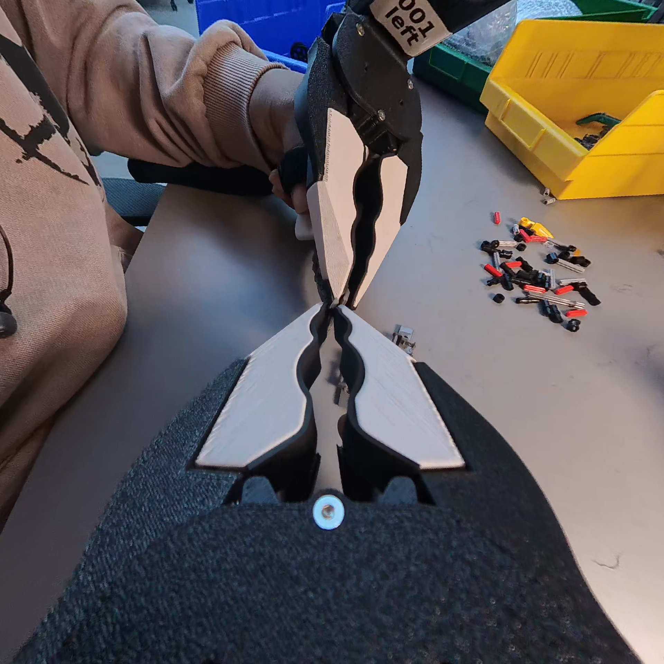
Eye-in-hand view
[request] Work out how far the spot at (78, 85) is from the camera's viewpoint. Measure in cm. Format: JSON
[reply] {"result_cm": 24}
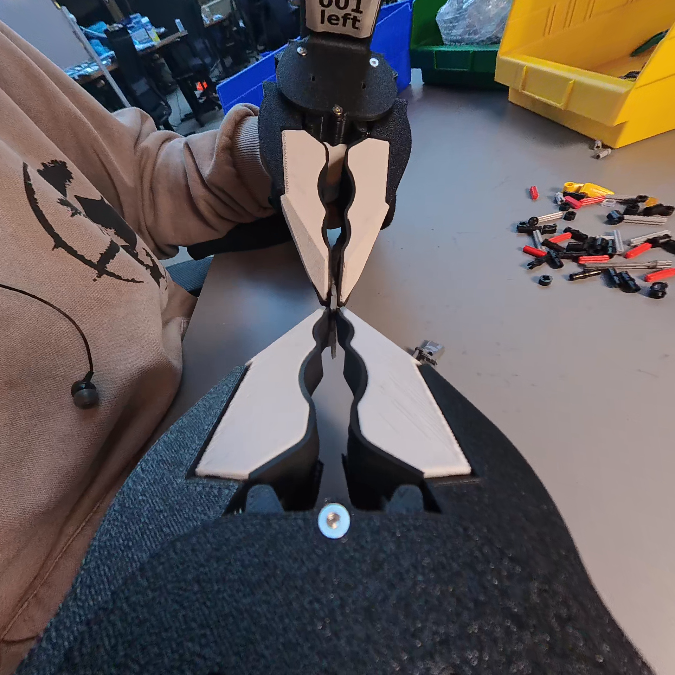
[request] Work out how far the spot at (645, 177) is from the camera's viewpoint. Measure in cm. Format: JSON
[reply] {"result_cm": 24}
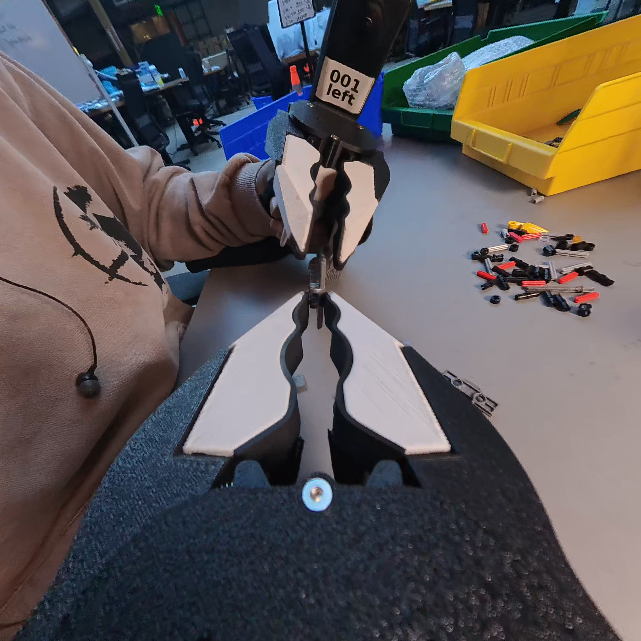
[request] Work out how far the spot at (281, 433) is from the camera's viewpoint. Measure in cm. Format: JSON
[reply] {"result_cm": 7}
